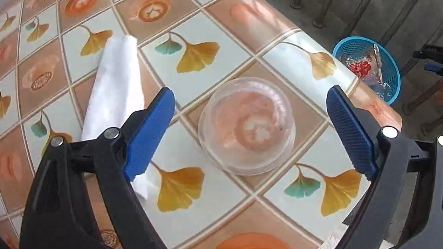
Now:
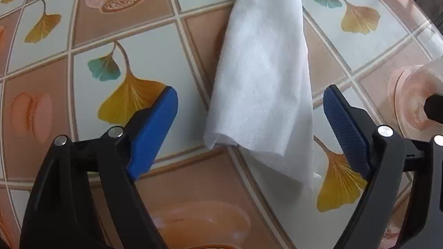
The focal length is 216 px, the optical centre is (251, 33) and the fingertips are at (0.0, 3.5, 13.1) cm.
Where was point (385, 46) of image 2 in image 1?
[220, 76]
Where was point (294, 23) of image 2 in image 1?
[127, 82]
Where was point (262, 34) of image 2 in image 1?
[108, 94]
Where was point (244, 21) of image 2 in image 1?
[99, 86]
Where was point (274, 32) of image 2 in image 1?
[114, 91]
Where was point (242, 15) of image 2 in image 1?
[98, 82]
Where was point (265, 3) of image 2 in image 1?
[112, 69]
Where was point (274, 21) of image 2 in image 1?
[116, 82]
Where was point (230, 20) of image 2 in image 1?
[93, 86]
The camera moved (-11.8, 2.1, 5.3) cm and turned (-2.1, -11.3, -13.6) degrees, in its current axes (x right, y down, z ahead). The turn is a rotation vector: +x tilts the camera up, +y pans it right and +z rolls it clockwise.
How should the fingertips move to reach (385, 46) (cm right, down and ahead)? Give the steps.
Match in image 1: (220, 76)
Lens distortion: too large to triangulate
Depth ≈ 16.6 cm
Right of the camera ≈ 12.0 cm
Down from the camera ≈ 1.1 cm
From the fingertips = (right, down, depth) − fingertips = (12.0, 1.1, 16.6) − (0.0, 3.5, 13.1) = (12.0, -2.4, 3.5) cm
Between the fingers? no
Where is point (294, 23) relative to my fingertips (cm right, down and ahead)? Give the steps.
Match in image 1: (127, 82)
Lens distortion: too large to triangulate
Depth ≈ 14.4 cm
Right of the camera = (x − centre x) × depth / focal length = (294 − 251) × 14.4 / 216 = 2.9 cm
Down from the camera = (y − centre y) × depth / focal length = (23 − 33) × 14.4 / 216 = -0.7 cm
From the fingertips = (right, down, depth) − fingertips = (2.9, -0.7, 14.4) − (0.0, 3.5, 13.1) = (2.9, -4.2, 1.3) cm
Between the fingers? no
